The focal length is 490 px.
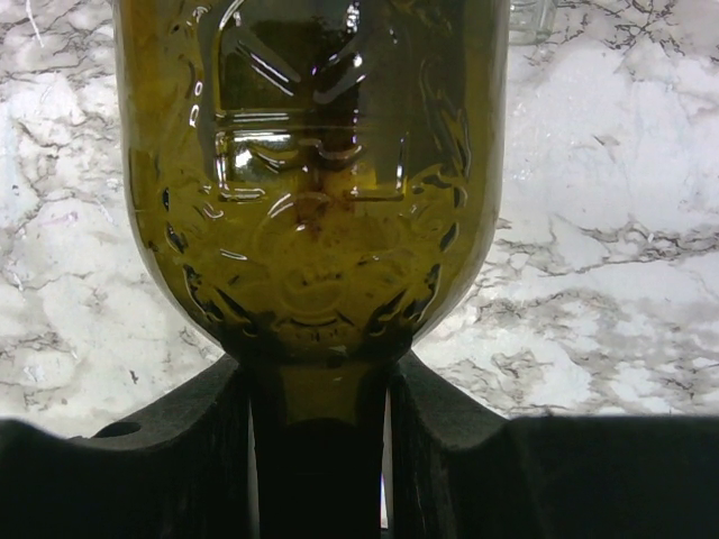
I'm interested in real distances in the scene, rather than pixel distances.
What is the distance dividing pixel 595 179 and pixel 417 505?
25.1 centimetres

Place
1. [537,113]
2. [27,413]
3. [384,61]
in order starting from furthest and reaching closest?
[27,413] → [537,113] → [384,61]

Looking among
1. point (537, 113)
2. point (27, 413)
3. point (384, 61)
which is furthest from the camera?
point (27, 413)

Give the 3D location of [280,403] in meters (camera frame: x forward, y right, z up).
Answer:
(0.094, -0.016, -0.026)

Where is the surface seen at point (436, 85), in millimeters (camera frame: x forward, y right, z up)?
(71, 11, 27)

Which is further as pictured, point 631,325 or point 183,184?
point 631,325

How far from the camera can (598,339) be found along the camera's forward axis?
291mm

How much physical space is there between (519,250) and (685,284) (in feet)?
0.320

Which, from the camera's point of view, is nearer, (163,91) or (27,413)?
(163,91)

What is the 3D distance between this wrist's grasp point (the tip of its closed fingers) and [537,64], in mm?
200

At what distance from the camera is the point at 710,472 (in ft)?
0.106

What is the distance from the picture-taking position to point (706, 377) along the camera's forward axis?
294 millimetres

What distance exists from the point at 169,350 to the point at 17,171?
13.9cm

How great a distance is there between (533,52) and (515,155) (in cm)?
5.4

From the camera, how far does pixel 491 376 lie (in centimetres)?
29.8

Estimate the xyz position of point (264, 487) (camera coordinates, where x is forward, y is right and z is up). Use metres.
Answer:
(0.101, -0.020, -0.046)

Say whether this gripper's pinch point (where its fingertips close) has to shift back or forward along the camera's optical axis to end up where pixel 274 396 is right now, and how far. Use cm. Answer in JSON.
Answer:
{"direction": "back", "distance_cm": 5.4}

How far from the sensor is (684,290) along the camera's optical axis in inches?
11.15

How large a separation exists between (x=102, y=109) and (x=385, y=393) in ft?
0.828

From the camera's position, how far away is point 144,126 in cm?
8.0

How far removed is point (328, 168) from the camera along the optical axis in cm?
7.2

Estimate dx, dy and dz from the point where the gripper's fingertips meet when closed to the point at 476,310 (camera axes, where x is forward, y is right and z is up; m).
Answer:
(0.141, 0.079, -0.004)

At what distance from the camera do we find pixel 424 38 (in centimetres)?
6.8

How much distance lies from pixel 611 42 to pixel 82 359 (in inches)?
14.16

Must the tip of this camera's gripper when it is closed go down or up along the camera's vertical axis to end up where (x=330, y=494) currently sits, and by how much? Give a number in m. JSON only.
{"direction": "down", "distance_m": 0.027}

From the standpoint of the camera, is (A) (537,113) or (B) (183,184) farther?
(A) (537,113)

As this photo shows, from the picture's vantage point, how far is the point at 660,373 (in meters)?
0.294
